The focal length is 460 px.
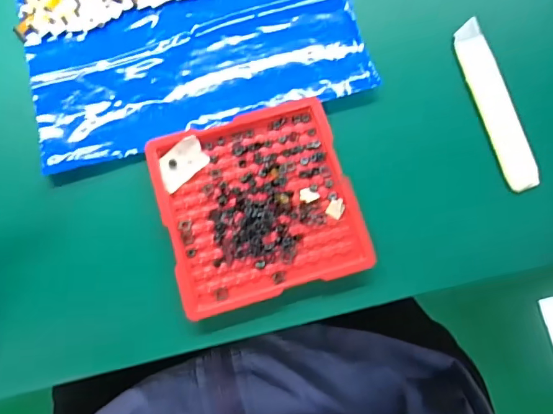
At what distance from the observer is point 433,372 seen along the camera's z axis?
1.116 ft

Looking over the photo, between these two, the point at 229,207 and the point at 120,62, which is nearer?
the point at 229,207

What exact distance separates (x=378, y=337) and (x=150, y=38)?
0.894 feet

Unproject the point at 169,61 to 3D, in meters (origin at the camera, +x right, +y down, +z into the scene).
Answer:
(-0.064, -0.088, 0.273)

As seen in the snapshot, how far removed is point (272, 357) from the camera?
30.8 cm

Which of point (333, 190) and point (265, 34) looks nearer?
point (333, 190)

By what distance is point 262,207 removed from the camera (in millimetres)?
245

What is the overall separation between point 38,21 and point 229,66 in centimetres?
11.7

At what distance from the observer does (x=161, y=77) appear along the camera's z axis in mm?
271

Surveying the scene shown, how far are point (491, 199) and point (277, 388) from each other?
17.2 centimetres

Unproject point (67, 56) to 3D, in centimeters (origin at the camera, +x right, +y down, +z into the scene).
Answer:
(-12.5, -9.0, 26.9)

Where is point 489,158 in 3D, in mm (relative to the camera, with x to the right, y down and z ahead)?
(118, -27, 260)

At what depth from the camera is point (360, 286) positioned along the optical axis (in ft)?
0.802

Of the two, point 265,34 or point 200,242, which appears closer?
point 200,242

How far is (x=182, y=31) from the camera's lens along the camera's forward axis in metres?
0.276

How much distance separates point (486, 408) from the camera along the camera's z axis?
0.323 m

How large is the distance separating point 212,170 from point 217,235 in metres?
0.038

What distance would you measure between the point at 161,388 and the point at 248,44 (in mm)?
222

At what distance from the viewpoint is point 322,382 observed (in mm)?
295

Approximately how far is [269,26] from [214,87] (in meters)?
0.050

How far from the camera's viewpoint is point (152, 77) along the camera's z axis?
0.887 ft
